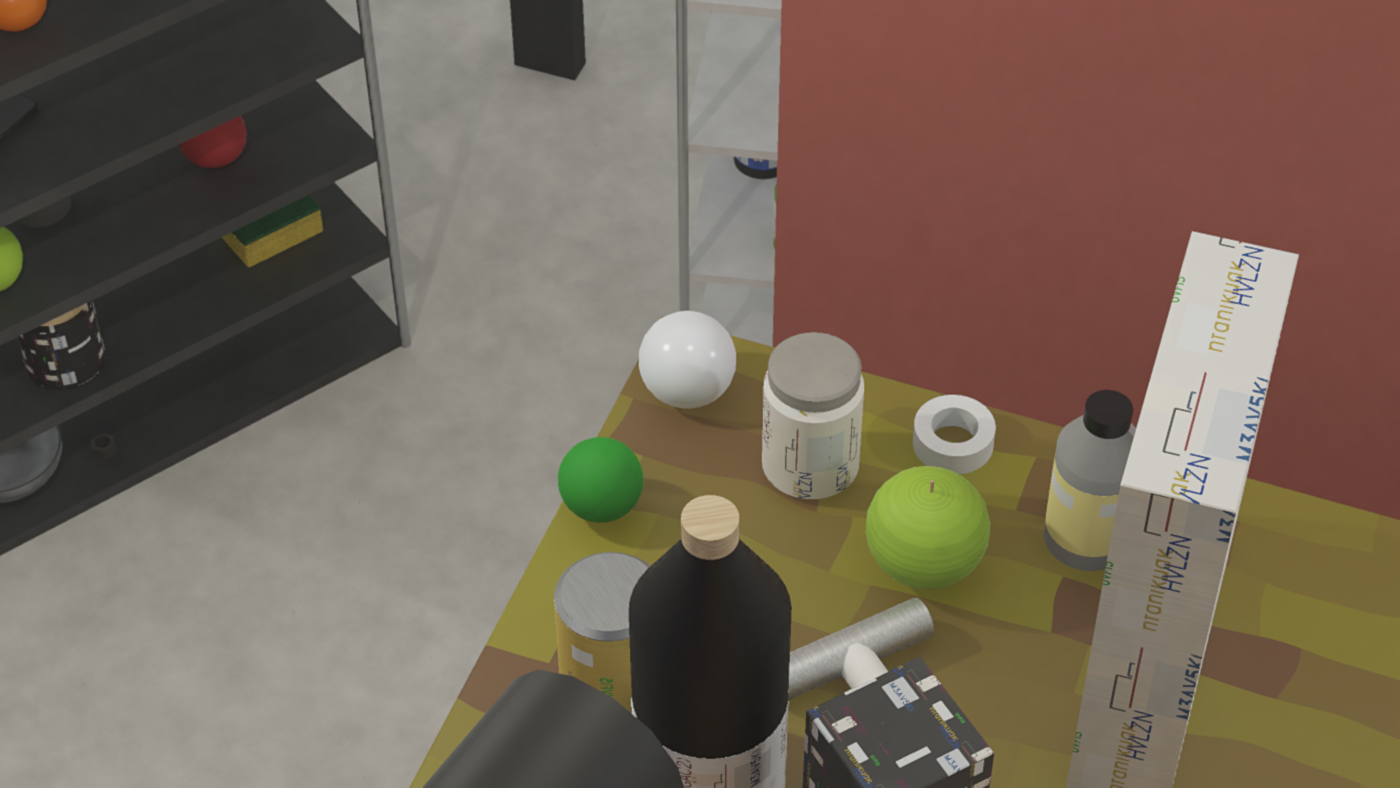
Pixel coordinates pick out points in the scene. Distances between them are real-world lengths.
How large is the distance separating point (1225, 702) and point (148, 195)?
60.45 inches

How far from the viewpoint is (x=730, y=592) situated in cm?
139.3

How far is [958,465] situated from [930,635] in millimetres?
144

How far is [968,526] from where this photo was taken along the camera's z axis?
169.3 centimetres

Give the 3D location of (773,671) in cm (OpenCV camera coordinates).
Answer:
(3.9, 14.9, 143.2)

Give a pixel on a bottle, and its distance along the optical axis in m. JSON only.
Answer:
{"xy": [713, 654], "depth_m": 1.403}

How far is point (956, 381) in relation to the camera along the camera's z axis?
2.262 meters

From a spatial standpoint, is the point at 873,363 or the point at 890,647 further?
the point at 873,363

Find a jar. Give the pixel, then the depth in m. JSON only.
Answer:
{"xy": [812, 416], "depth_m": 1.722}

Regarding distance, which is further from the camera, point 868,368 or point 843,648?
point 868,368

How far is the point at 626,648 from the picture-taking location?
1.574 m

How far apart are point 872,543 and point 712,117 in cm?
115.9

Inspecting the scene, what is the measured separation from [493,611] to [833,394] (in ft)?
3.992

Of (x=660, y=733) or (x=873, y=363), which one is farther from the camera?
(x=873, y=363)

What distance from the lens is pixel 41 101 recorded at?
2.720 metres

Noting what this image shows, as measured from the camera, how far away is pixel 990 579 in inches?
68.61

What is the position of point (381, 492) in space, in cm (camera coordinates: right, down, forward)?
(-35.5, 11.0, 297.6)

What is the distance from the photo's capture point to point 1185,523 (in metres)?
1.424

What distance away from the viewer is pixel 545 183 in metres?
3.305
